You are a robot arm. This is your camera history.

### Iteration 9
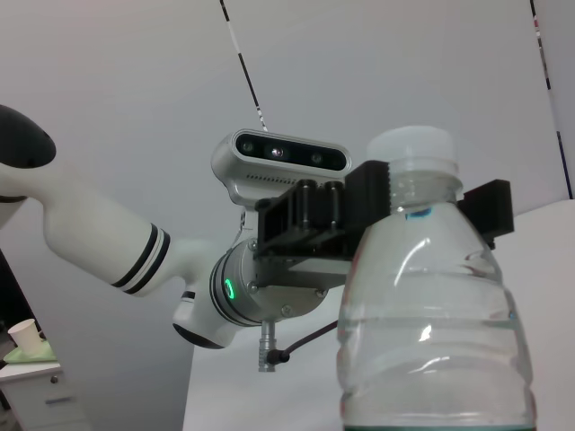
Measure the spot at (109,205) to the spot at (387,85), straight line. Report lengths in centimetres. 46 centimetres
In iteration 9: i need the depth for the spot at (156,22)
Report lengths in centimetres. 71 centimetres

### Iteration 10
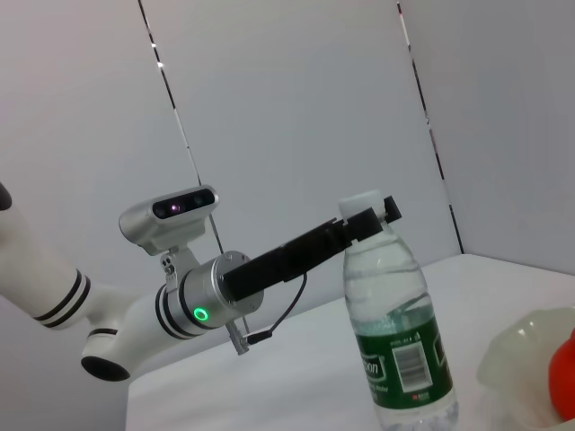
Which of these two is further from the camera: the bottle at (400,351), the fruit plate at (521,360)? the fruit plate
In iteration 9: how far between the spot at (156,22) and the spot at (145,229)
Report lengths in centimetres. 38 centimetres
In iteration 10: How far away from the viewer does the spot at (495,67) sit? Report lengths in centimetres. 73 centimetres
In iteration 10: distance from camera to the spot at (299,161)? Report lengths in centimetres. 89 centimetres
